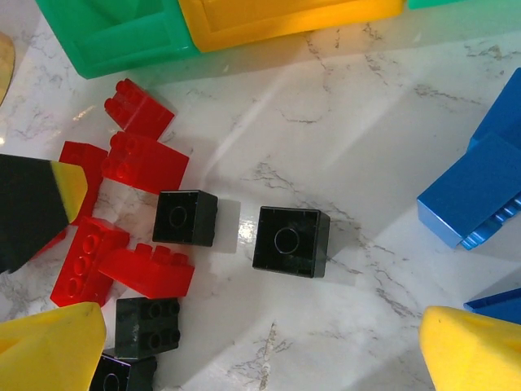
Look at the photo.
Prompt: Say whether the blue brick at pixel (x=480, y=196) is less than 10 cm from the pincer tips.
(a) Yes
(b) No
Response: (a)

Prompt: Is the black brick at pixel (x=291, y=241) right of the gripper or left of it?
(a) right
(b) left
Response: (a)

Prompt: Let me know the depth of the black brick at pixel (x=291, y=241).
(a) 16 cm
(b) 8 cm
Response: (a)

